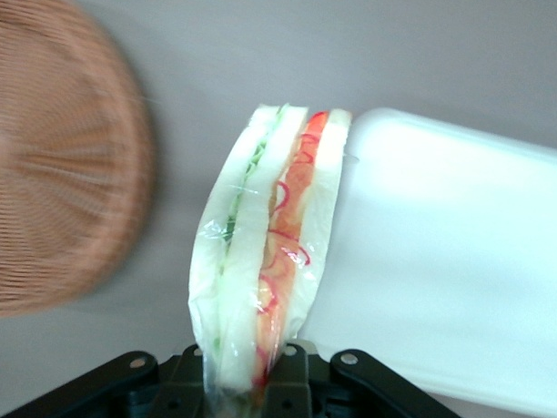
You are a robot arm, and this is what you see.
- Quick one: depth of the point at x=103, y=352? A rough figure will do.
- Approximately 0.38 m
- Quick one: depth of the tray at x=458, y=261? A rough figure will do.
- Approximately 0.35 m
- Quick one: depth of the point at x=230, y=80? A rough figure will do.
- Approximately 0.32 m
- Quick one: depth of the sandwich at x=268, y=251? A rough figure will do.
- Approximately 0.13 m
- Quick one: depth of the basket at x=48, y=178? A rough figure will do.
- Approximately 0.33 m
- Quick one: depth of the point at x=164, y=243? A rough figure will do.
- Approximately 0.35 m
